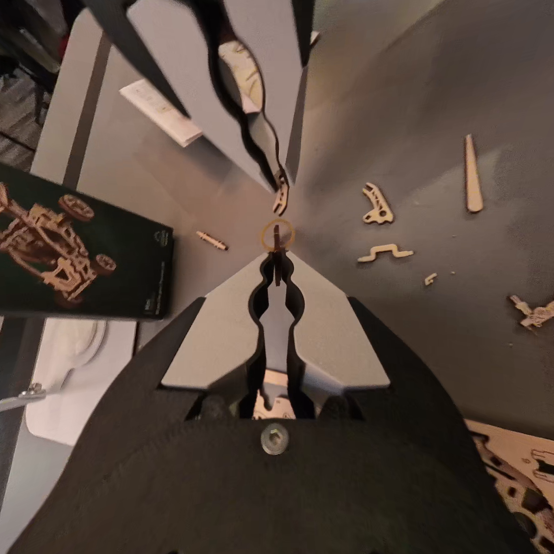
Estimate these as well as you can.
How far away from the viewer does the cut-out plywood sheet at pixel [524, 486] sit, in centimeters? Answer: 10.6 cm
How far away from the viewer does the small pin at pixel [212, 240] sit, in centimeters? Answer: 21.5 cm
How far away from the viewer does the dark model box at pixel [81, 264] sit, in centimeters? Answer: 17.1 cm
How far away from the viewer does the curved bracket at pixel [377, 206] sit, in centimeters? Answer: 16.2 cm
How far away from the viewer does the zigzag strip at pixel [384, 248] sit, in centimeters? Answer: 15.4 cm
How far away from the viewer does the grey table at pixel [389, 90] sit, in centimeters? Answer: 18.2 cm
